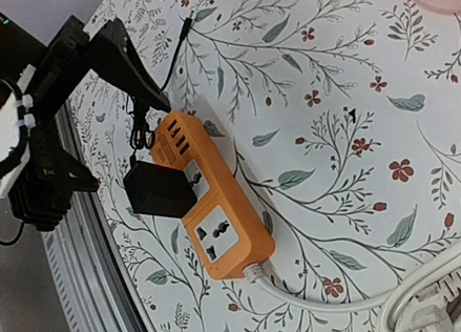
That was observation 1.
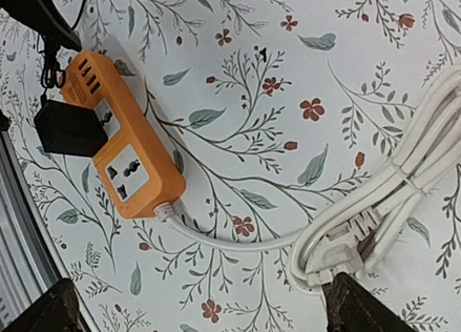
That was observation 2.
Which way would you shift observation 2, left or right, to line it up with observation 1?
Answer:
right
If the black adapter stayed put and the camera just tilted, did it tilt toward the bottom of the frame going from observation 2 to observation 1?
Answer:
no
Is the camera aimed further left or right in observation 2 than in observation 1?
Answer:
right
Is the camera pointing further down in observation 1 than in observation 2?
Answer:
no
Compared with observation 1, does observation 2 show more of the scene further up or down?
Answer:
down
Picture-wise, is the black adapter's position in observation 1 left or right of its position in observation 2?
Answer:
right
